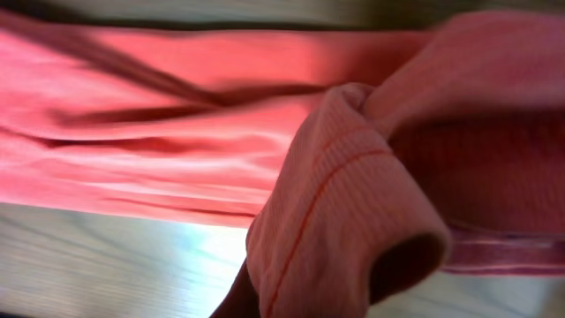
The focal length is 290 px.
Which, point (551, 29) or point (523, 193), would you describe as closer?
point (551, 29)

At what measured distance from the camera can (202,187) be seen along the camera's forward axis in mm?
209

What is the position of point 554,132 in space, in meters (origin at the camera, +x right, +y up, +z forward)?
(0.154, 0.014, 0.159)

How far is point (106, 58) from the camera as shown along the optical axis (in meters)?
0.174

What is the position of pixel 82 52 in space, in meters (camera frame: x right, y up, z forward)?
(-0.120, 0.064, 0.172)

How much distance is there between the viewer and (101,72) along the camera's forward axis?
0.175 m

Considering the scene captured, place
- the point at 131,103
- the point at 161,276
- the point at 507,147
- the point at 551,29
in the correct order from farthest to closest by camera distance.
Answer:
the point at 161,276
the point at 131,103
the point at 507,147
the point at 551,29

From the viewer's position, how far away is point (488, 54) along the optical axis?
0.457 ft

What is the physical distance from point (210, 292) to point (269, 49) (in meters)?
0.220

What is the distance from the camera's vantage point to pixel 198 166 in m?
0.197

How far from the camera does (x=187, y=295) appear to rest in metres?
0.269

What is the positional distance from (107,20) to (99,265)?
0.213 metres

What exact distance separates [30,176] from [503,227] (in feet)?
1.077

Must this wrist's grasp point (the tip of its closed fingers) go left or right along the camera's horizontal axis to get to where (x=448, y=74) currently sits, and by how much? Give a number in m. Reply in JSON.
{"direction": "right", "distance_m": 0.082}

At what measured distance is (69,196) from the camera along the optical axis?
223 mm

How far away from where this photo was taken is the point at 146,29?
0.547 ft

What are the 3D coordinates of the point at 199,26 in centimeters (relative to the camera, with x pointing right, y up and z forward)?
(-4.6, 7.5, 16.4)

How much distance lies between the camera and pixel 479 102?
0.147 meters

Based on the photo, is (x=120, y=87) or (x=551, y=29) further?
(x=120, y=87)

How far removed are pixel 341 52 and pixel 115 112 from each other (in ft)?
0.489

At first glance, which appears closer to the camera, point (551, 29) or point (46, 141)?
point (551, 29)

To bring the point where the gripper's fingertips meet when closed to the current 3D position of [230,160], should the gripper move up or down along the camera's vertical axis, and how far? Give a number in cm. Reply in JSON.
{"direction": "up", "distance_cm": 3.3}

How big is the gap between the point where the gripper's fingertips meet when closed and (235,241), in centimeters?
14.7

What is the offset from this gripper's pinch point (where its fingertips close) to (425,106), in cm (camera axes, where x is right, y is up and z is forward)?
(7.3, 6.0, 4.7)

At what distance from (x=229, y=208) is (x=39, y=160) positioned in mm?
142

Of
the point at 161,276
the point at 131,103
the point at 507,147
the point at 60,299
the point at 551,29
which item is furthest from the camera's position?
the point at 60,299

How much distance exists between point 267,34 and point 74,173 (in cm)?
17.4
